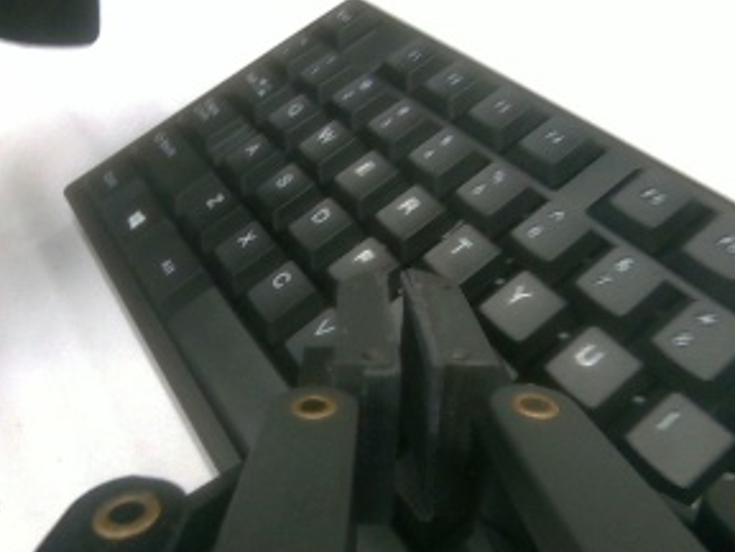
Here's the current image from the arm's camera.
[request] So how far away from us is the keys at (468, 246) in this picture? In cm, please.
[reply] About 13.1cm
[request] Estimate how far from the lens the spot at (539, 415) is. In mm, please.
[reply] About 68mm
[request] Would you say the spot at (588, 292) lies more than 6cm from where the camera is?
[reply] Yes
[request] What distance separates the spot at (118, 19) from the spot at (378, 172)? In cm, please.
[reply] About 19.6cm
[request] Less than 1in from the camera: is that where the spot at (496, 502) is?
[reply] No
